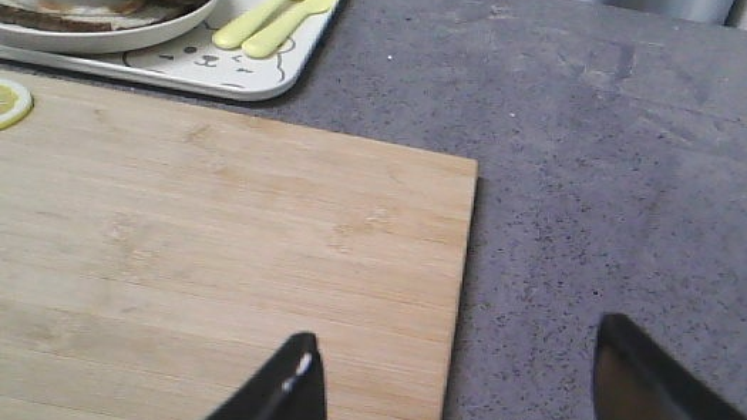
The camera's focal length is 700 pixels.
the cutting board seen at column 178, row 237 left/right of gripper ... left
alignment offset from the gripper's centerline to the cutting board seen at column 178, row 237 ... left 14.6 cm and down 8.3 cm
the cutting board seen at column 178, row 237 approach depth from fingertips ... 23.3 cm
